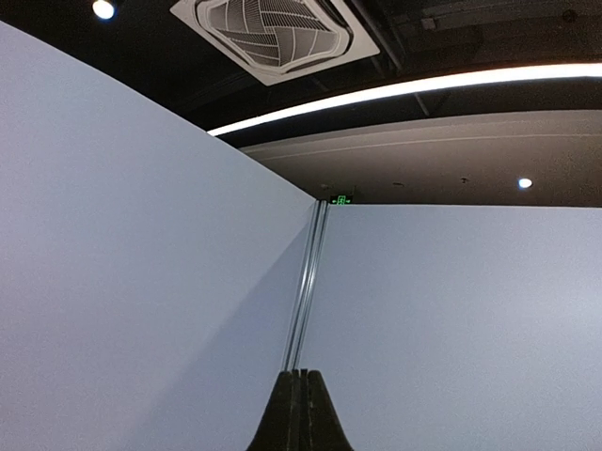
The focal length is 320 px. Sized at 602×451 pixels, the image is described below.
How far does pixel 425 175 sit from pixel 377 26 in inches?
66.76

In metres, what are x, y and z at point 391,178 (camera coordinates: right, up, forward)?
(0.948, 0.438, 3.128)

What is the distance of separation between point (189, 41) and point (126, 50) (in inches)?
31.16

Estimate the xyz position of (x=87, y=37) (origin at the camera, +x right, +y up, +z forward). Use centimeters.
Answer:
(-216.3, 189.1, 242.0)

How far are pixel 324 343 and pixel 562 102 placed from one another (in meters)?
2.308

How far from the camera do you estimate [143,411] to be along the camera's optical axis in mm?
481

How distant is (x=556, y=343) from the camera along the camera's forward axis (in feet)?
1.491

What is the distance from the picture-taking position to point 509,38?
1.822 m

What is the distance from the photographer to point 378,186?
11.116ft

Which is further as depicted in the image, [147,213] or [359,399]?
[359,399]

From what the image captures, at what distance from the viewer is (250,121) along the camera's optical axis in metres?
2.611

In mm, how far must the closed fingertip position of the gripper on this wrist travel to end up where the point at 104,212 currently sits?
464

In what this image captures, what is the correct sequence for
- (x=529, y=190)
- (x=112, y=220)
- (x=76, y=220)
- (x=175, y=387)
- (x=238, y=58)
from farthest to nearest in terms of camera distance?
(x=529, y=190)
(x=238, y=58)
(x=175, y=387)
(x=112, y=220)
(x=76, y=220)

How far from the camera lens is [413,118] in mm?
2289

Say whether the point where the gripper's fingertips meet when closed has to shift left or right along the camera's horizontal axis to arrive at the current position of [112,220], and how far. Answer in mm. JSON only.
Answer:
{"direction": "left", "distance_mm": 294}

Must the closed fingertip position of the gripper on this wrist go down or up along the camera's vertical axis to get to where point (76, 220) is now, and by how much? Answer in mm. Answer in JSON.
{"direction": "up", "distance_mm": 53}

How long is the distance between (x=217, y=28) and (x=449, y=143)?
184.7 centimetres

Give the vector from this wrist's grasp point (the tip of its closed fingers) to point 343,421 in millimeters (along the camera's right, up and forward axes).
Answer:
(110, -431, 571)

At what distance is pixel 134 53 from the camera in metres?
2.662

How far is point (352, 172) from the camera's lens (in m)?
3.215

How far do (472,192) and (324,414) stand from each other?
3.409 metres

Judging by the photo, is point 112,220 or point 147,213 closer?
point 112,220

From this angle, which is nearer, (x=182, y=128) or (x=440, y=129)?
(x=182, y=128)

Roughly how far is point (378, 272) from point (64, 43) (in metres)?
3.705

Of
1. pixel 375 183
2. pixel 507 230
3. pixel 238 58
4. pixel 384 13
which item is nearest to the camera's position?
pixel 507 230

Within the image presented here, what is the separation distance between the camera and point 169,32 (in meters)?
2.370

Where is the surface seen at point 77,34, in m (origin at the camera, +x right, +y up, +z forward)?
(-2.246, 1.908, 2.346)
